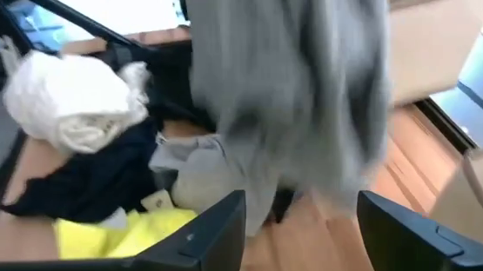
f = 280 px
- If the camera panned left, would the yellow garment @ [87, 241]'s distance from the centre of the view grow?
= no
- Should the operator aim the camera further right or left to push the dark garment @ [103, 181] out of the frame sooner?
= right
